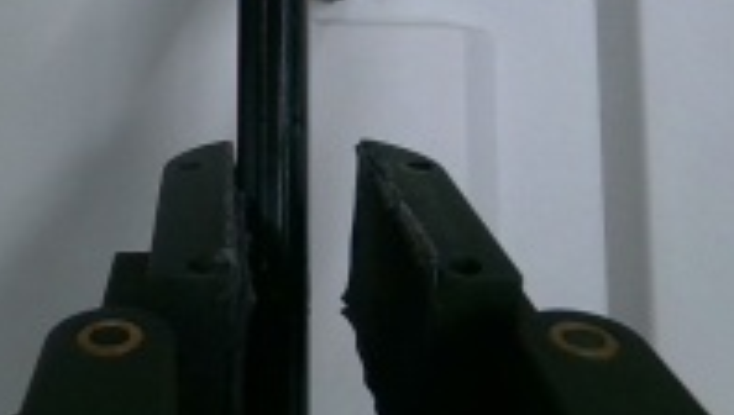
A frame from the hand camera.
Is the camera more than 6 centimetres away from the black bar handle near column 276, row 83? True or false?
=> true
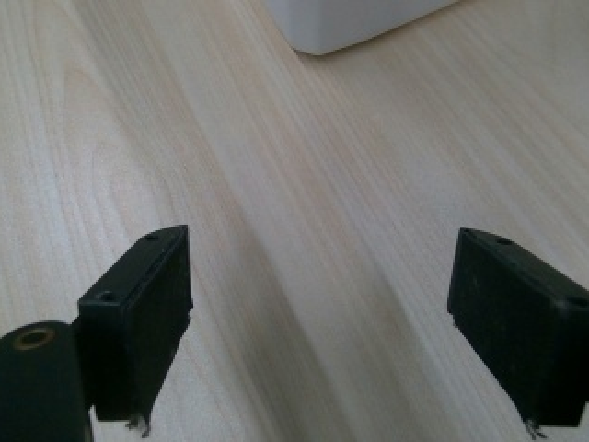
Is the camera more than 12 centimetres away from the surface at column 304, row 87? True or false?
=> true
